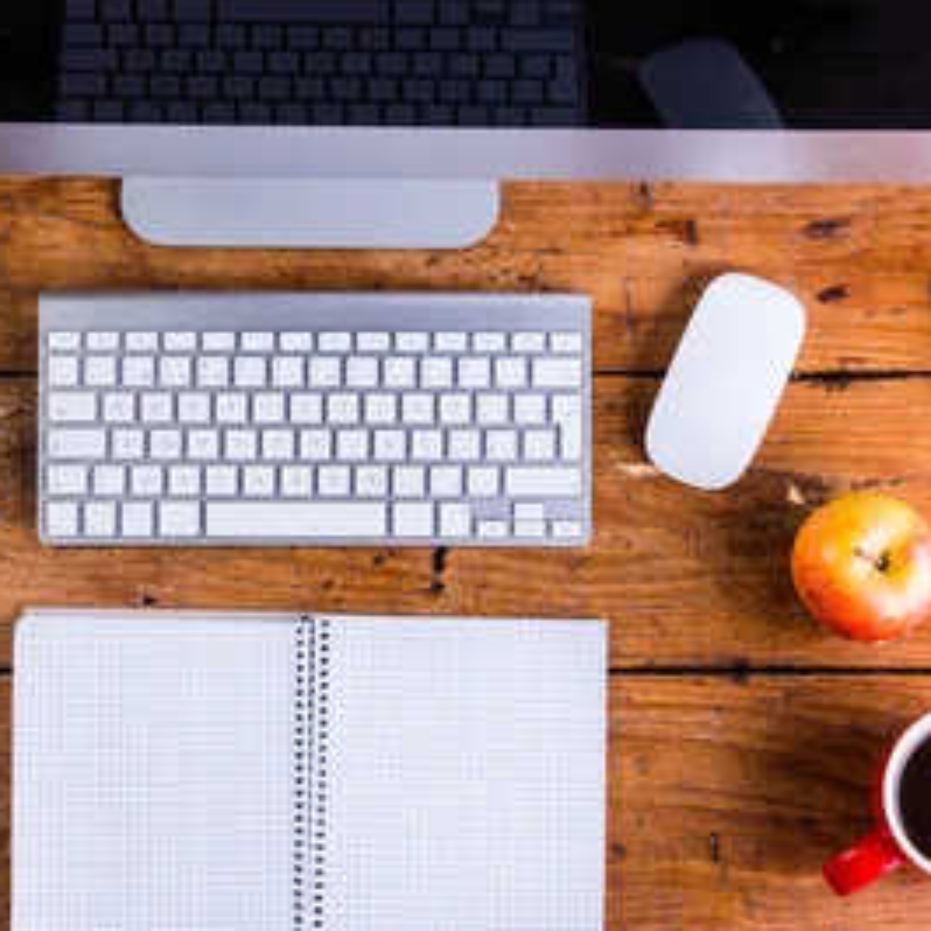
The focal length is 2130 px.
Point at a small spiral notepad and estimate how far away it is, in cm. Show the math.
Location: (306, 824)
Endpoints: (19, 831), (600, 817)
Apparent size = √((600 − 19)² + (831 − 817)²) = 581 px
Actual size ≈ 29.0 cm
Distance = focal length × actual size / apparent size = 2130 × 29.0 / 581 = 106.3 cm
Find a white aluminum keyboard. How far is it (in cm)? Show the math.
Location: (313, 421)
Endpoints: (40, 414), (586, 421)
Apparent size = √((586 − 40)² + (421 − 414)²) = 546 px
Actual size ≈ 27.5 cm
Distance = focal length × actual size / apparent size = 2130 × 27.5 / 546 = 107.3 cm
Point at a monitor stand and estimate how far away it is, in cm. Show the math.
Location: (313, 211)
Endpoints: (120, 211), (495, 215)
Apparent size = √((495 − 120)² + (215 − 211)²) = 375 px
Actual size ≈ 19.2 cm
Distance = focal length × actual size / apparent size = 2130 × 19.2 / 375 = 109.1 cm
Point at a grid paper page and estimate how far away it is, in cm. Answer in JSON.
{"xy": [155, 827], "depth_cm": 106.3}
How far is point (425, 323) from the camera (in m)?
1.079
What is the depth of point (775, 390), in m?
1.087
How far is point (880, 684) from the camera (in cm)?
109.2
